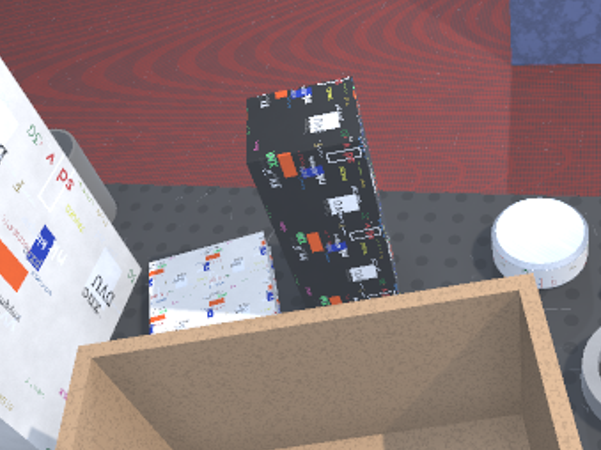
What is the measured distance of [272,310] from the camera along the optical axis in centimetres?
65.9

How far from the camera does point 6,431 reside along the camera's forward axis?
602 millimetres

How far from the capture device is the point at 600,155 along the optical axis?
153.4 cm

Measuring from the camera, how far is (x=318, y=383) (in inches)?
20.32

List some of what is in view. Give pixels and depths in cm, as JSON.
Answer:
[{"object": "can", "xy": [541, 241], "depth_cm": 62.3}]

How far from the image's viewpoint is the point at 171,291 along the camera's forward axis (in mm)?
705

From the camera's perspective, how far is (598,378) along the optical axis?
21.21 inches

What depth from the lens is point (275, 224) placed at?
55.2 cm

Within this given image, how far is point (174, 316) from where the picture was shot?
0.683 meters

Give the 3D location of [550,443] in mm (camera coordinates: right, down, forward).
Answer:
(144, 126, 405)
